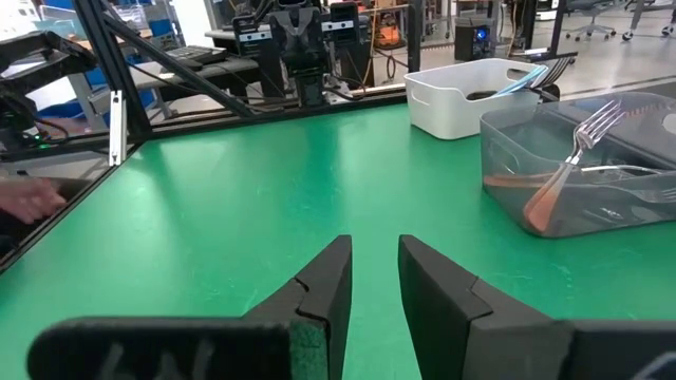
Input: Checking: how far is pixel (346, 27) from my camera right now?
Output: 0.516 meters
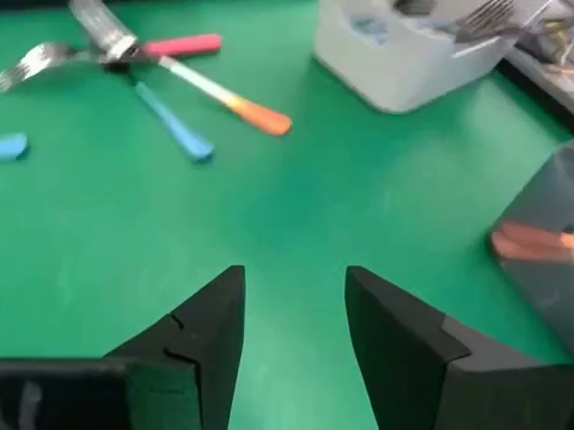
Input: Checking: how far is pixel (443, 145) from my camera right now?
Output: 0.351 meters
